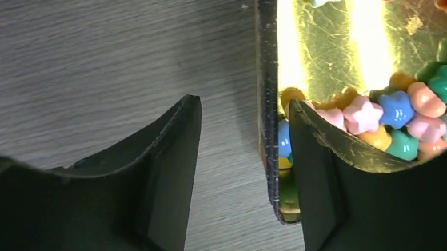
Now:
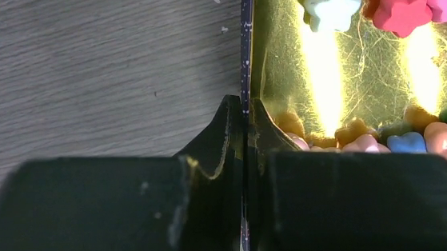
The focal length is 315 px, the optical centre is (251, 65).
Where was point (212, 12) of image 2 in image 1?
out of view
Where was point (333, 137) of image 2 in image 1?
[332, 100]
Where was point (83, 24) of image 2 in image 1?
out of view
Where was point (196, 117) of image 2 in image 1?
[214, 86]
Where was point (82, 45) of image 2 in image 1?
[117, 18]
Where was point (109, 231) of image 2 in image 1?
on the gripper
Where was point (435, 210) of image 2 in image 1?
on the gripper
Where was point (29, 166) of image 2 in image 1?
on the gripper
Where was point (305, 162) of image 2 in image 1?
on the gripper
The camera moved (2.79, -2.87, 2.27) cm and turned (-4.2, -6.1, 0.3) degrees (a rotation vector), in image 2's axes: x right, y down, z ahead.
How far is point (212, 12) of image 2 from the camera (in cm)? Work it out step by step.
Match in image 1: out of view, so can't triangulate
Depth: about 14.9 cm
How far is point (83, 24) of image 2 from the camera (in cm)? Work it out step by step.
Match in image 1: out of view, so can't triangulate
Depth: about 15.0 cm
